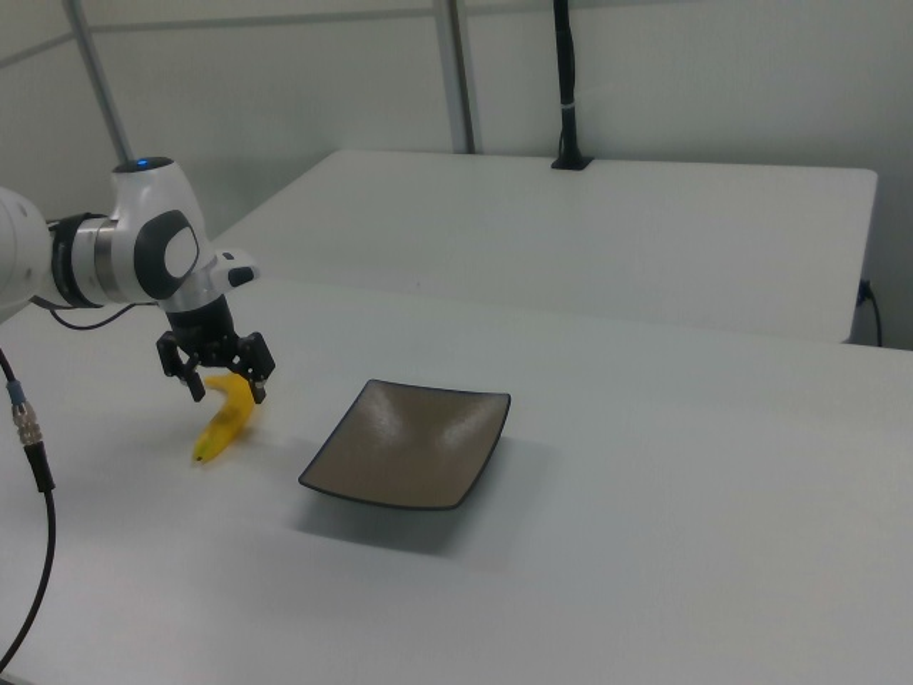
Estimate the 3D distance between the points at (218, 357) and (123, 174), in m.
0.265
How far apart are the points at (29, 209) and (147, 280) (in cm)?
20.5
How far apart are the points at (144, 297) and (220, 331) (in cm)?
16.4
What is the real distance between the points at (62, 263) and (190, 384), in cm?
29.1
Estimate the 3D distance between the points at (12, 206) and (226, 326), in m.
0.413
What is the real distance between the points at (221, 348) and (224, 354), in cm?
0.9
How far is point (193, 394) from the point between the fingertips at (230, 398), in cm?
5.0
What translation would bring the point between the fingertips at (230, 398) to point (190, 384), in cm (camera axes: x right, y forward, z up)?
-5.1, -1.4, 2.0
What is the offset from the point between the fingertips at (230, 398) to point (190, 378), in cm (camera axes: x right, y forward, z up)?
-5.0, -1.4, 2.8
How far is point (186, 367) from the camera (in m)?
1.149
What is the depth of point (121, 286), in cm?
92.9
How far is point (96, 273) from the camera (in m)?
0.925
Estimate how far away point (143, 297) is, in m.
0.944
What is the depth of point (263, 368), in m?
1.127
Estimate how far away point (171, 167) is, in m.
0.989
